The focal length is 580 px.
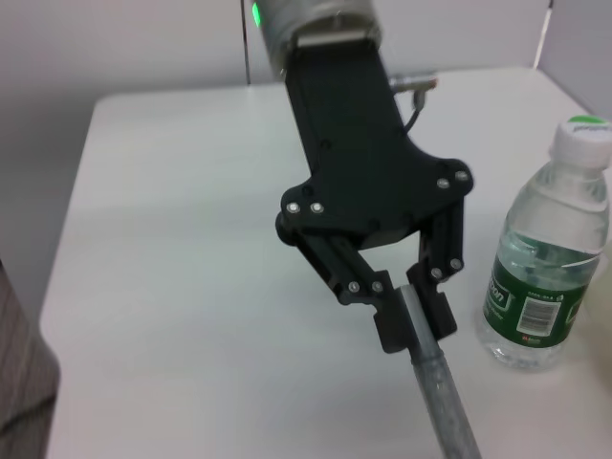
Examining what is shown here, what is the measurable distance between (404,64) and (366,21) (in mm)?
547

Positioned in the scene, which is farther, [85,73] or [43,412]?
[43,412]

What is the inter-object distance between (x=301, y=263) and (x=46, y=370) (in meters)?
1.072

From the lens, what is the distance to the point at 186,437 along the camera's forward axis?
37.1 centimetres

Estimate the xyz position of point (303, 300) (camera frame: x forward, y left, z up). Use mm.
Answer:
(464, 7, -56)

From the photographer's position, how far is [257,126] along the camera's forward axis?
68.5 centimetres

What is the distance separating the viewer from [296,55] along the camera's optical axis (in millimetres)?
271

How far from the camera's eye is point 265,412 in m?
0.385

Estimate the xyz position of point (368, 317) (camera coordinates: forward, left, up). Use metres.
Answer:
(0.450, -0.044, -0.068)

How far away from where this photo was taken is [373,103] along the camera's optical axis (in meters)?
0.263

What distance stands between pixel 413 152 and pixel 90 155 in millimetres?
476

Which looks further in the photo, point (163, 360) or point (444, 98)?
point (444, 98)

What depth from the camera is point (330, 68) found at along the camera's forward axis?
10.57 inches

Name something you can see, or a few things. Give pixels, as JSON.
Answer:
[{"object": "bar", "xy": [443, 393]}]

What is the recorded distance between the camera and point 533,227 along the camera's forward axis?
1.138 ft

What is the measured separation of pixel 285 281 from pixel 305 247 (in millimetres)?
238

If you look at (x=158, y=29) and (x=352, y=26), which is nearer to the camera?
(x=352, y=26)

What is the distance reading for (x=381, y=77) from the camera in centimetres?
26.8
